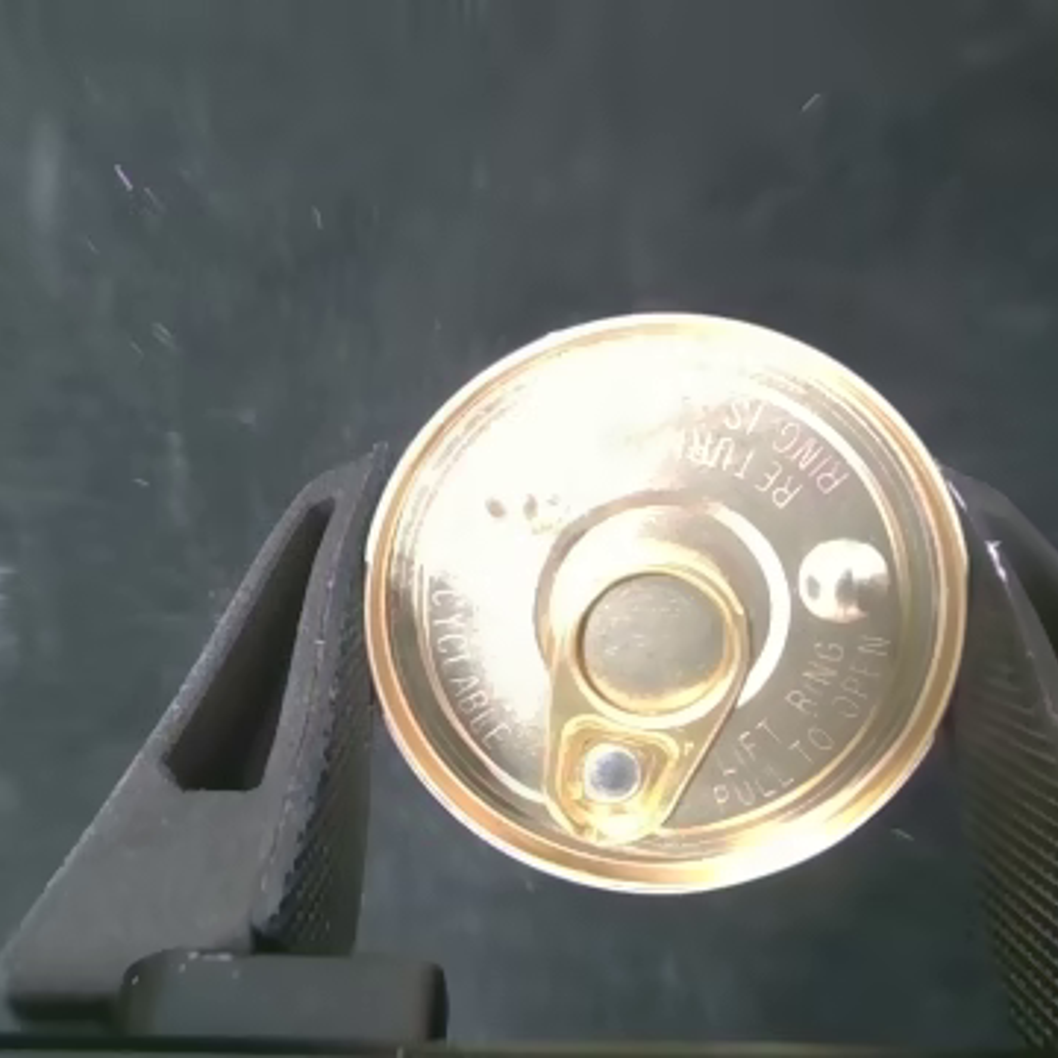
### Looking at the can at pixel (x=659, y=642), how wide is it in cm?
About 7 cm across.

